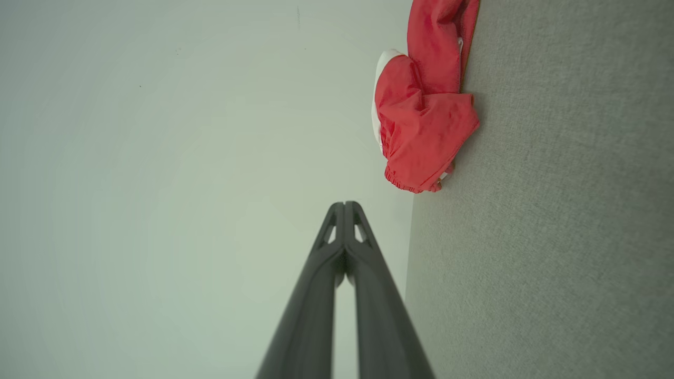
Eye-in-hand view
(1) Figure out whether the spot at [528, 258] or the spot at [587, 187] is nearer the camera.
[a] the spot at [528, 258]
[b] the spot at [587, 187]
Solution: b
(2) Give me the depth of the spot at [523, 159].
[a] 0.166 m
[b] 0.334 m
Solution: a
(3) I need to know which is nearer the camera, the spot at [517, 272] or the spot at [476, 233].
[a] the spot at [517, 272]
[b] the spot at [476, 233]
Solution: a
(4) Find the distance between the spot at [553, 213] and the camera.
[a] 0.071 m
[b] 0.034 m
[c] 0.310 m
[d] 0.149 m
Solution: d
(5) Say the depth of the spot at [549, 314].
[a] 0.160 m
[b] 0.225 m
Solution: a
